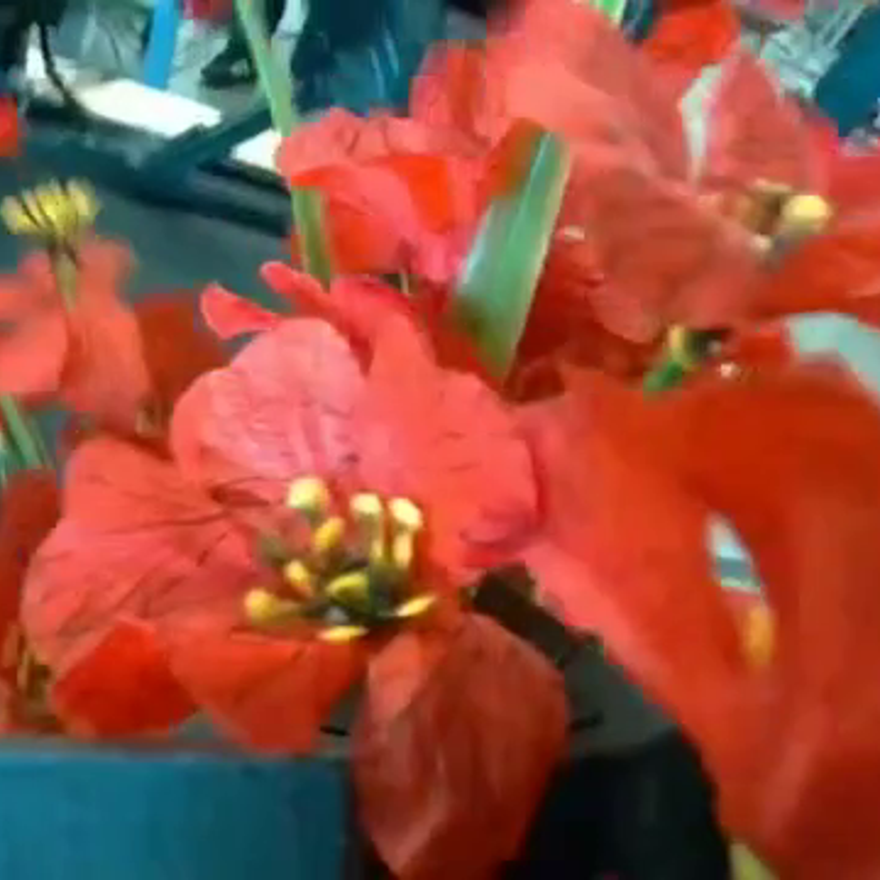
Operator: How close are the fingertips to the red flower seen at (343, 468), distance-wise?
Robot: 3.1 centimetres
